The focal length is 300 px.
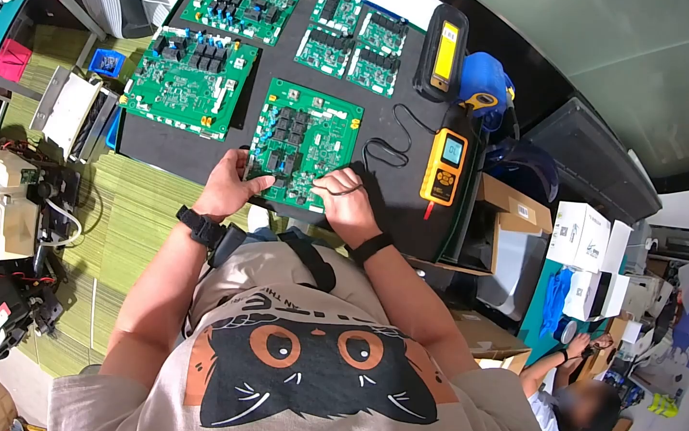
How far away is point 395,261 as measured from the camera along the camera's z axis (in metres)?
0.430

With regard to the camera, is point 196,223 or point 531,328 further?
point 531,328

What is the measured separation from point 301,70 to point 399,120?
207mm

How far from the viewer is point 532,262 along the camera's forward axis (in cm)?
95.6

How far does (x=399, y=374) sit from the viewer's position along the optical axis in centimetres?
20.8

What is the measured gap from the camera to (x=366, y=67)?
51.0cm

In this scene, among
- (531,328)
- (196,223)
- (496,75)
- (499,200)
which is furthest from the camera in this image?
(531,328)

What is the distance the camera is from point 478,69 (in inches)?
19.35

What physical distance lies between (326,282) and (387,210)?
238 mm

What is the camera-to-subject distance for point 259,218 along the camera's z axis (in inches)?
50.23

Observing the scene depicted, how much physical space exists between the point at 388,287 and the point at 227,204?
0.830ft

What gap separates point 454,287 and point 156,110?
4.579 ft

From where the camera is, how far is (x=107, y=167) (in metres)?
1.090

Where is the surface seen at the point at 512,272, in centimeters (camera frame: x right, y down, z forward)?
(70.5, 24.6, 108.0)

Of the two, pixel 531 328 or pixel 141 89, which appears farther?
pixel 531 328

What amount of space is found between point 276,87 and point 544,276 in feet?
3.267

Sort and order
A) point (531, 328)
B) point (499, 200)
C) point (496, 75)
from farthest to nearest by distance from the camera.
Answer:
point (531, 328) > point (499, 200) > point (496, 75)

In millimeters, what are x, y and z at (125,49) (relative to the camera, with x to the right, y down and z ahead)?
(-1079, -813, 992)

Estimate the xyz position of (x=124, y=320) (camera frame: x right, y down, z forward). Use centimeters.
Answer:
(-26.1, 13.4, 26.8)

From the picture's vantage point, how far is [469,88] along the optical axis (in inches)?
20.08

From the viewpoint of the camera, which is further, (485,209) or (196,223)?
(485,209)

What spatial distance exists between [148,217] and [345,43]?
47.13 inches

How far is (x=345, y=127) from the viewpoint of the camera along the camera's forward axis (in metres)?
0.510
